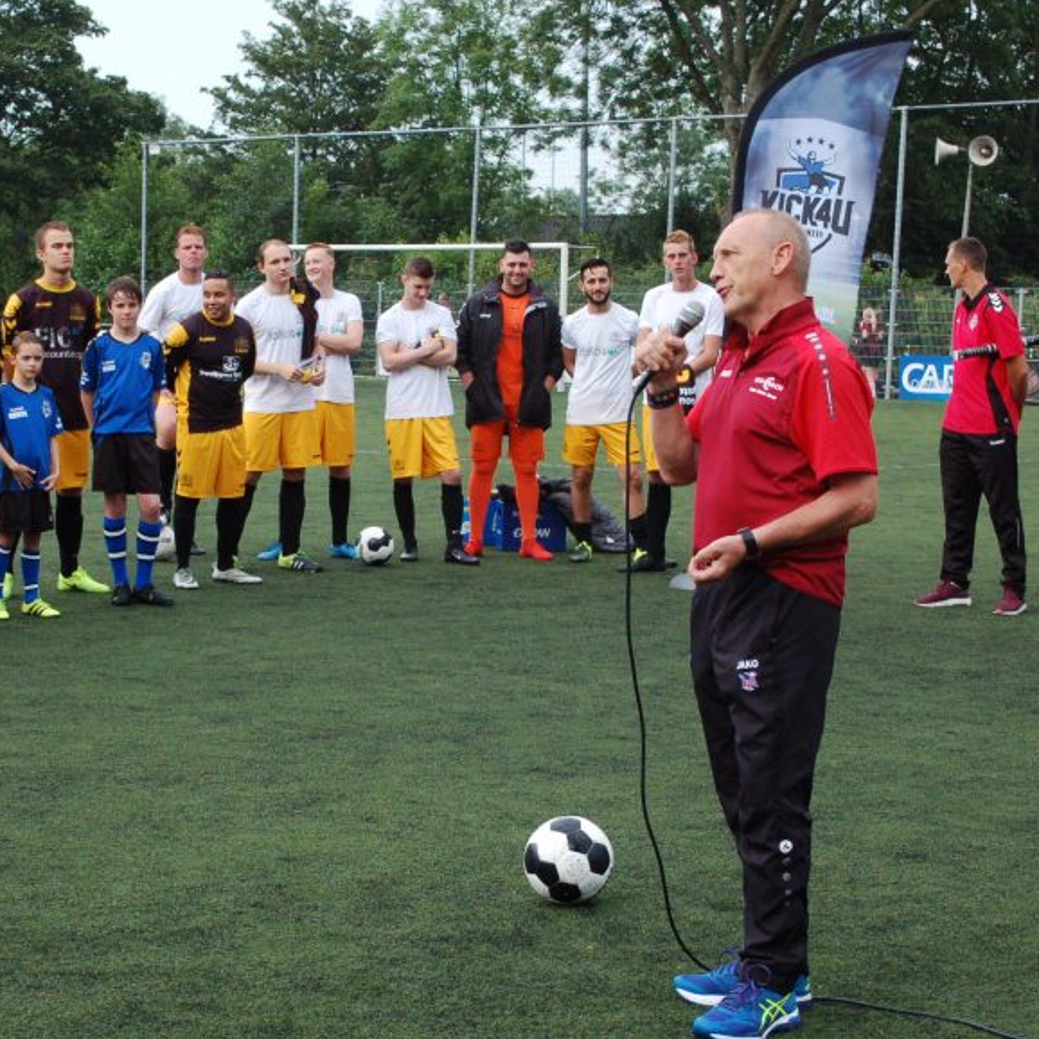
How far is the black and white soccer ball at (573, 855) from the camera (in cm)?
502.7
